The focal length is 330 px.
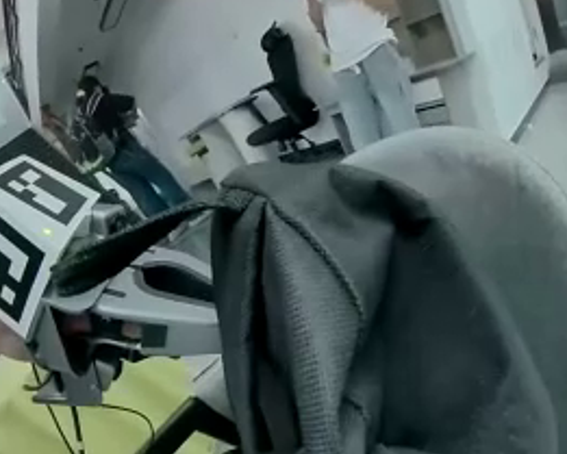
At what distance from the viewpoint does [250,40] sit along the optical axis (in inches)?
106.31

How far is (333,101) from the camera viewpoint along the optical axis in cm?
247.0

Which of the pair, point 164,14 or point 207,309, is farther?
point 164,14

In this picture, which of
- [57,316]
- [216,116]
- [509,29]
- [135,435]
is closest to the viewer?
[57,316]

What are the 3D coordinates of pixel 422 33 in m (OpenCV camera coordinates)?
(0.749, -1.147, 1.687)

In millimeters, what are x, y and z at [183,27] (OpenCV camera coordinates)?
(-1043, -2010, 3148)

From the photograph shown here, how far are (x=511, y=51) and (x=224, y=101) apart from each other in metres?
2.609

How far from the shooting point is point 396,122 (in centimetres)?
165.0

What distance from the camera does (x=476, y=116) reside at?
1.785 meters

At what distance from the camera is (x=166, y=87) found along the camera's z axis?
389.6 cm

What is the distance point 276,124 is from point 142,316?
8.379ft

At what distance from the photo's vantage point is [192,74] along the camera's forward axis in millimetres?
3467

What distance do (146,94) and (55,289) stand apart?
478.1cm

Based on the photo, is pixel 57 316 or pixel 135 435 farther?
pixel 135 435

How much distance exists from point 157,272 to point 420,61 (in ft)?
6.718

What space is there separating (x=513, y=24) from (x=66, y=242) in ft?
10.143

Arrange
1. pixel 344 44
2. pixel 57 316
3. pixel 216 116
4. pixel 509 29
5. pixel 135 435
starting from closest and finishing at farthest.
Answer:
1. pixel 57 316
2. pixel 135 435
3. pixel 344 44
4. pixel 509 29
5. pixel 216 116

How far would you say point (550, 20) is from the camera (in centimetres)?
270.4

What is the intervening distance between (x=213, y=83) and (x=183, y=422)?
11.326 ft

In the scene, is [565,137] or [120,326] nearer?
[120,326]

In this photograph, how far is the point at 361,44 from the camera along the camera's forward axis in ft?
4.896

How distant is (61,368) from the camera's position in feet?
0.638

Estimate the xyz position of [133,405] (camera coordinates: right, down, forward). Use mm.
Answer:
(-380, 415, 709)
